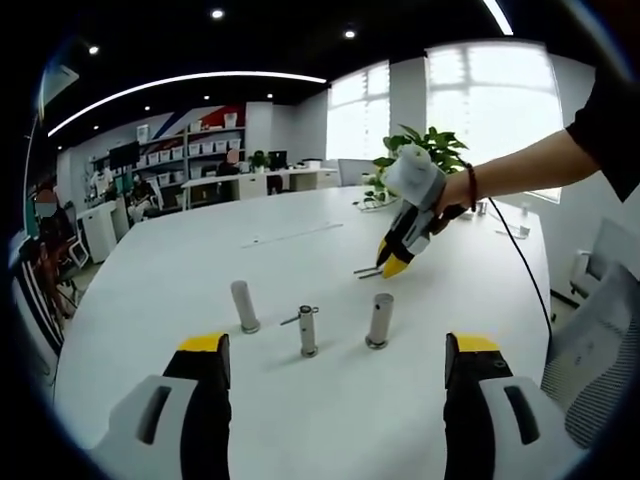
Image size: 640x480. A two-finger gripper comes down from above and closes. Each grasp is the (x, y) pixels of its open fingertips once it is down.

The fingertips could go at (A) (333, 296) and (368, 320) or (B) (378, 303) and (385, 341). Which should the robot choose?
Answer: B

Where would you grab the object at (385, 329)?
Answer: [[360, 317], [399, 324]]

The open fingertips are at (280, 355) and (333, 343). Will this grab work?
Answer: No

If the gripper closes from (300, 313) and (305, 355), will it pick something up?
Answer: Yes

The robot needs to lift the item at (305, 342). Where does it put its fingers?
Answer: [[289, 351], [316, 317]]

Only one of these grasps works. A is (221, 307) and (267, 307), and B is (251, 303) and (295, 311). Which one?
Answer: A

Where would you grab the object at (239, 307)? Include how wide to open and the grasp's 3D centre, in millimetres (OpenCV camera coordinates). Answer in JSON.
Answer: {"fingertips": [[228, 310], [261, 303]], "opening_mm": 41, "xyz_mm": [-102, 73, 222]}

